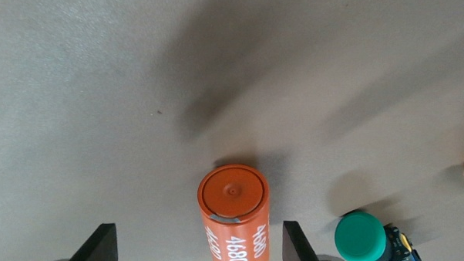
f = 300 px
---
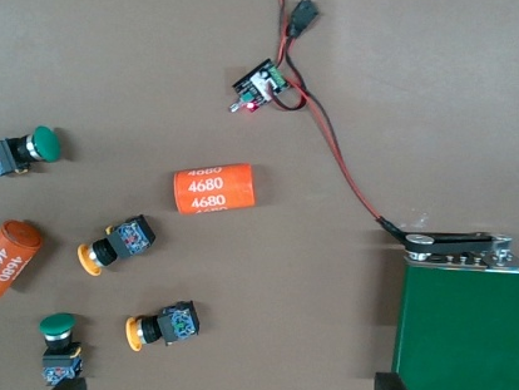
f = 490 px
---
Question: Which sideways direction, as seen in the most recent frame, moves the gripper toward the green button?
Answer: left

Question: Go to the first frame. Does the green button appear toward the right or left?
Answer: right

